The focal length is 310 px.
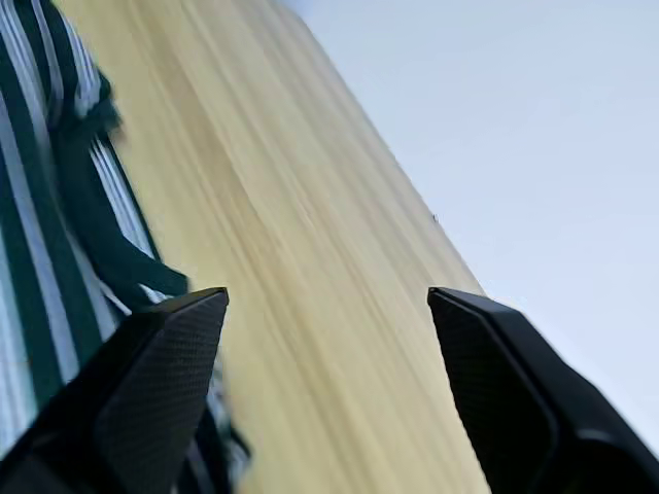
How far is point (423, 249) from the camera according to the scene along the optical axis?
528mm

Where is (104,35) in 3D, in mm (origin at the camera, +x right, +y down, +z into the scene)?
(-186, -192, 255)

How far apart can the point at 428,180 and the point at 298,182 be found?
42.6 centimetres

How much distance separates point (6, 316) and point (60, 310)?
0.058 ft

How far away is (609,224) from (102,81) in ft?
2.214

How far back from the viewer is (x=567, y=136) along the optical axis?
0.526 meters

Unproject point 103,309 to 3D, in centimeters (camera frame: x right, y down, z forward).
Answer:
(-10.6, 1.9, 14.7)

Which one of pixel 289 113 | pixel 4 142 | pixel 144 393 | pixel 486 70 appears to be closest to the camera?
pixel 144 393

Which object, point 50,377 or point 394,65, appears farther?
point 394,65

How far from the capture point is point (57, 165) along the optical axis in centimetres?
16.6

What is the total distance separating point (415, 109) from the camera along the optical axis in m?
0.686

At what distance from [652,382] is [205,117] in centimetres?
72.4

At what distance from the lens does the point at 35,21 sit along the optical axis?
190mm

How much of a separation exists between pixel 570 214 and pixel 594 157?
9.4 cm

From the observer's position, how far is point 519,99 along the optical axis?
0.565 meters

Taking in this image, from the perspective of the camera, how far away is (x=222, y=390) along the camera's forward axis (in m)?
0.167

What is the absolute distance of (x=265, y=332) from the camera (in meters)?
0.207

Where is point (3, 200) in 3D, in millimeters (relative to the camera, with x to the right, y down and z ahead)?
(-148, -31, 139)

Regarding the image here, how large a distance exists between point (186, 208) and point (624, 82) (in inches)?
25.90

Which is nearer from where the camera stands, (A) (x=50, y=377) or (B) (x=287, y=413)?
(A) (x=50, y=377)

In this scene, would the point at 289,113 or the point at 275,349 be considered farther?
the point at 289,113

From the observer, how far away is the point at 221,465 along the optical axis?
0.148m

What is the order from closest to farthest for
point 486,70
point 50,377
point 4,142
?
point 50,377 < point 4,142 < point 486,70
